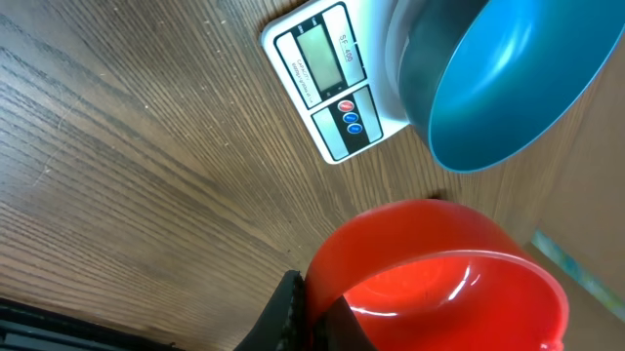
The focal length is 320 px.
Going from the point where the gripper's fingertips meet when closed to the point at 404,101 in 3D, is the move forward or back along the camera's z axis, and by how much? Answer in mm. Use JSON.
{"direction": "forward", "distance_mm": 142}

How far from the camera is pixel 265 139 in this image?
285mm

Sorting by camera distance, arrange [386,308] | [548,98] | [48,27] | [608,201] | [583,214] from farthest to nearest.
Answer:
[583,214]
[608,201]
[548,98]
[48,27]
[386,308]

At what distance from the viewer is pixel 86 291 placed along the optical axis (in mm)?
308

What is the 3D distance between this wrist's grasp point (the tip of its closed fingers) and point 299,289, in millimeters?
15

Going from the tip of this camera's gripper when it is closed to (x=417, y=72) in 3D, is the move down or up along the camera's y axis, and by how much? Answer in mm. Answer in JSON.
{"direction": "up", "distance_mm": 102}

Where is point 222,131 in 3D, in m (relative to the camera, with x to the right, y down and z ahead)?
(-0.076, -0.037, 0.262)

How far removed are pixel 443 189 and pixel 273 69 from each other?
0.347 meters

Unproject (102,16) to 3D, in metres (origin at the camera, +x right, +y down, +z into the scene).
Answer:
(-0.123, -0.093, 0.182)

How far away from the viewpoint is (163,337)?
1.368ft

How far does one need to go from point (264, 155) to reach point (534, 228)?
84.5 cm

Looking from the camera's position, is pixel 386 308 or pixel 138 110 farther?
pixel 138 110

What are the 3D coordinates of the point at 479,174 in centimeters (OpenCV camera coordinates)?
(26.3, -0.3, 50.3)

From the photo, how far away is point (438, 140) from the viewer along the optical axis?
27.9 cm

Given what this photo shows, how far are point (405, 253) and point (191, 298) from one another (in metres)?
0.385

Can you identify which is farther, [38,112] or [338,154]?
[338,154]

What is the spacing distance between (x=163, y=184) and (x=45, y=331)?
0.188 m

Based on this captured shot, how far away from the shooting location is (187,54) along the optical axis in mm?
214

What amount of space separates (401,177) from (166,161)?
0.284 metres

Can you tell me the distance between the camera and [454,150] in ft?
0.904

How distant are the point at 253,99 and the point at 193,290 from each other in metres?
0.252

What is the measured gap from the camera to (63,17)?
175mm

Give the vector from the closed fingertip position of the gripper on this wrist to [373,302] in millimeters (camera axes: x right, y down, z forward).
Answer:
(21, 9, 10)

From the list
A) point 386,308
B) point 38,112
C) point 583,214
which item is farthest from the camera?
point 583,214

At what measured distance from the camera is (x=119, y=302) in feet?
1.114

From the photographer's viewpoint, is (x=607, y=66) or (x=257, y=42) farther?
(x=607, y=66)

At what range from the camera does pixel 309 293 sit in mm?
78
